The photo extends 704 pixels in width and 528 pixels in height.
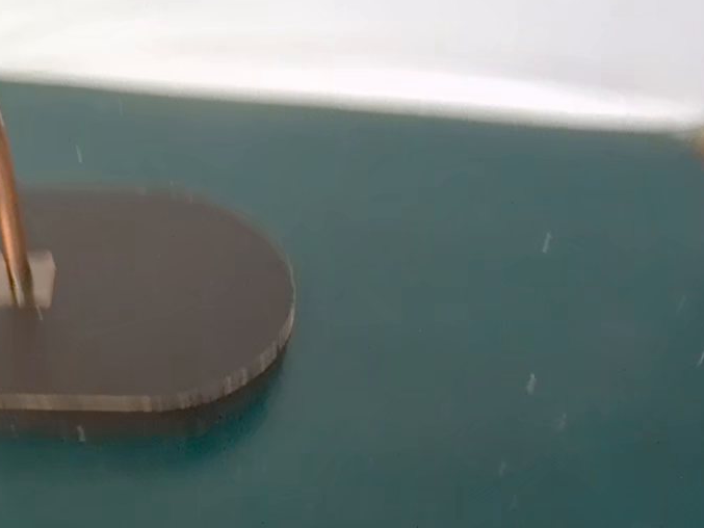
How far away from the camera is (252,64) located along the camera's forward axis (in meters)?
0.457

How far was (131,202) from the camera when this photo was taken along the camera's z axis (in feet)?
1.021

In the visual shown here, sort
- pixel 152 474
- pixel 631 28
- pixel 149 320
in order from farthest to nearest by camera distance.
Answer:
1. pixel 631 28
2. pixel 149 320
3. pixel 152 474

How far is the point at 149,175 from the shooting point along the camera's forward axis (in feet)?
1.186

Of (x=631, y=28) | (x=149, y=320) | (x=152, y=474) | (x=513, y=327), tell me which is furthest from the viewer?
(x=631, y=28)

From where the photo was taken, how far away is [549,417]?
0.298 metres

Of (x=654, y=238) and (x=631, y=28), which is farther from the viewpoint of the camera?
(x=631, y=28)

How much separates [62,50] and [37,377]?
0.279 metres

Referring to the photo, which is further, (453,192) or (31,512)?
(453,192)

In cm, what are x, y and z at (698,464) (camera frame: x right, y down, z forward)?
(11.8, 7.0, 29.9)

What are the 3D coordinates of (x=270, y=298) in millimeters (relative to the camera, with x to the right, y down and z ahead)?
(-33, 13, 287)

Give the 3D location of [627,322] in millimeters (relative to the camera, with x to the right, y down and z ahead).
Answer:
(110, 27, 352)

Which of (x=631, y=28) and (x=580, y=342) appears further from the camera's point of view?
(x=631, y=28)

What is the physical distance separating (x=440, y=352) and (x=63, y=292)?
0.155 meters

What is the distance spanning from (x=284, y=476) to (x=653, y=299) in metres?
0.199

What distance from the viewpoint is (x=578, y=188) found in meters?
0.429

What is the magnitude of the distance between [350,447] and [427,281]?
0.334 ft

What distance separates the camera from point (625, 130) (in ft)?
1.596

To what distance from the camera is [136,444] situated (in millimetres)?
238

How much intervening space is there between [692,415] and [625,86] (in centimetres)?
22.5

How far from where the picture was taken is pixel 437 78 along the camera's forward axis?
0.475m

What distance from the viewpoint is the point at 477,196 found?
403 mm

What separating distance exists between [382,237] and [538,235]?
0.076m
